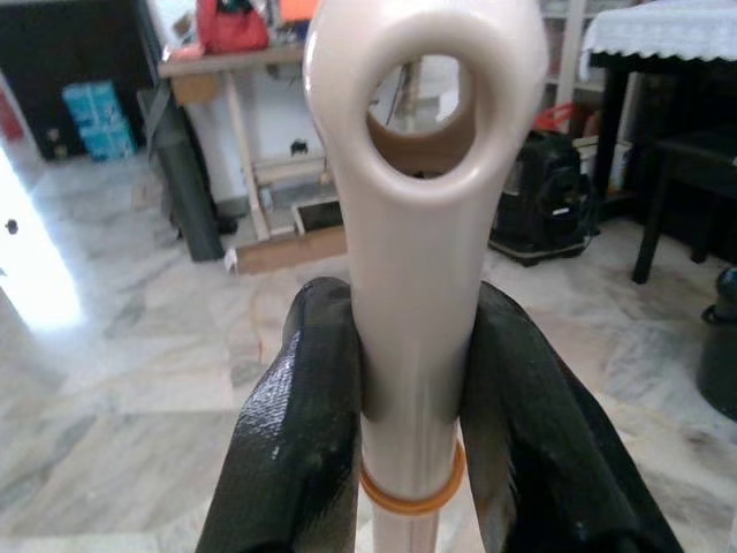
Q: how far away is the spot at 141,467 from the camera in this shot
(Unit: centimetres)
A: 100.9 centimetres
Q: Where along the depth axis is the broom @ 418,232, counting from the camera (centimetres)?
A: 6.2 centimetres
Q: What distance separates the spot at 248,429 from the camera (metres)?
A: 0.060 metres
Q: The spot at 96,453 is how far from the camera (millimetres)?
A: 1045 millimetres
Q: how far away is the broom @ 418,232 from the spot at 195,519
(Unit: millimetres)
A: 1029 millimetres
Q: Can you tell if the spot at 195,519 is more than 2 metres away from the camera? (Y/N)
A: N
